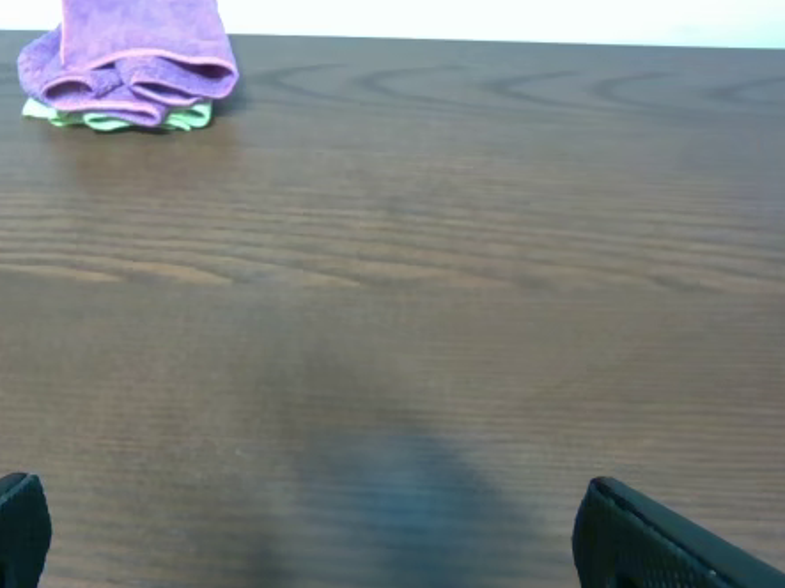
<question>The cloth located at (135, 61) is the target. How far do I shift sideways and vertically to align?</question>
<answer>0.118 m left / 0.048 m up</answer>
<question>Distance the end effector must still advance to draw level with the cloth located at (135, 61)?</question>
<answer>About 0.355 m</answer>
